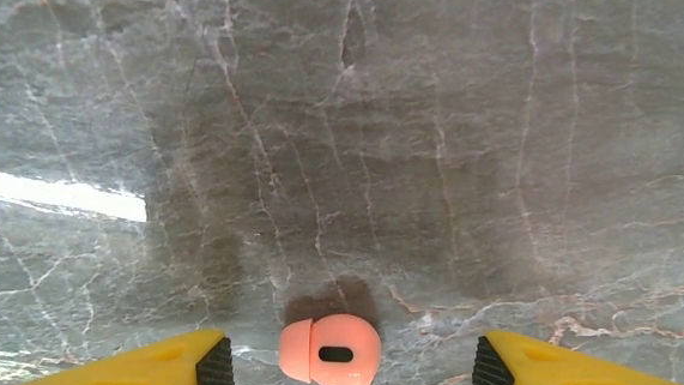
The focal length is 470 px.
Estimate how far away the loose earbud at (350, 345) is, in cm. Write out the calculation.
Actual size ≈ 1.6 cm
Endpoints: (314, 381), (371, 326)
Size in pixels = sqrt((371 - 314)^2 + (381 - 326)^2) = 79 px
Depth = focal length * actual size / size in pixels = 470 * 1.6 / 79 = 9.5 cm
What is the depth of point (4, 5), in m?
0.075
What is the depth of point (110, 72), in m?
0.081
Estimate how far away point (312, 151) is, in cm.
8.9
